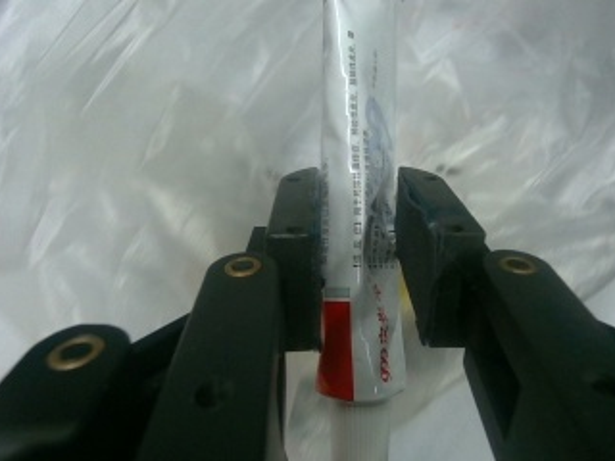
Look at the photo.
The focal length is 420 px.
1. Please tell me the depth of pixel (498, 427) as seen from the camera.
(1) 0.067 meters
(2) 0.040 meters
1
2. Find the depth of pixel (181, 300).
(1) 0.319 meters
(2) 0.200 meters
(3) 0.510 meters
(4) 0.125 meters
2
3. Find the distance between pixel (237, 120) and the camera.
(1) 0.214 meters
(2) 0.108 meters
1
4. Along the viewing direction, how far away is pixel (448, 120)?
(1) 0.476 meters
(2) 0.206 meters
(3) 0.313 meters
2
5. From where the camera stands, is pixel (491, 387) or pixel (552, 35) closer?
(1) pixel (552, 35)
(2) pixel (491, 387)
2
6. How far does the camera sit from pixel (202, 102)?
(1) 0.147 meters
(2) 0.215 meters
2
7. Give an estimate of the distance between pixel (498, 427) and pixel (181, 300).
(1) 0.161 meters
(2) 0.609 meters
(3) 0.391 meters
(4) 0.251 meters
1
